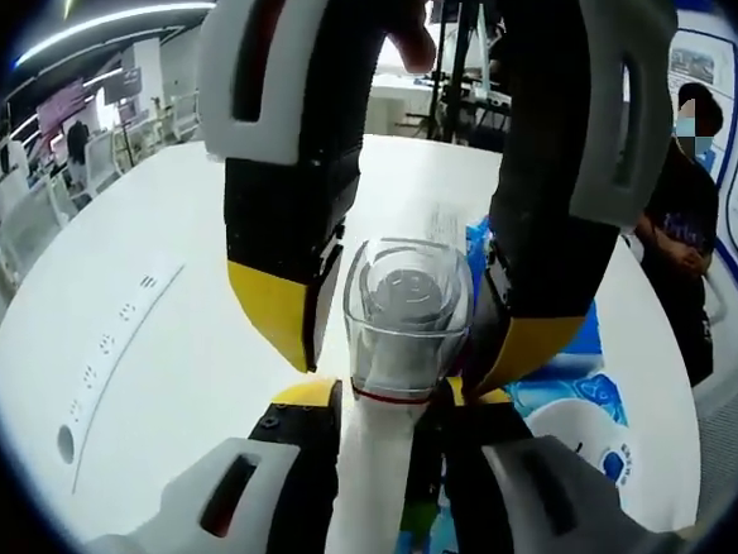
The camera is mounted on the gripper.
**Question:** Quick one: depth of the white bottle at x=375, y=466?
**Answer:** 12.2 cm

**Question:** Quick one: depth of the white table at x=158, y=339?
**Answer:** 17.0 cm

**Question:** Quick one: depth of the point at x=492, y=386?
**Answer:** 6.9 cm

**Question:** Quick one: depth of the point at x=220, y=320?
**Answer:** 18.8 cm

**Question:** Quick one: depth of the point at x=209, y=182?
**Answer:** 36.9 cm

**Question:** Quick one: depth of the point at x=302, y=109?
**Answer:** 3.6 cm

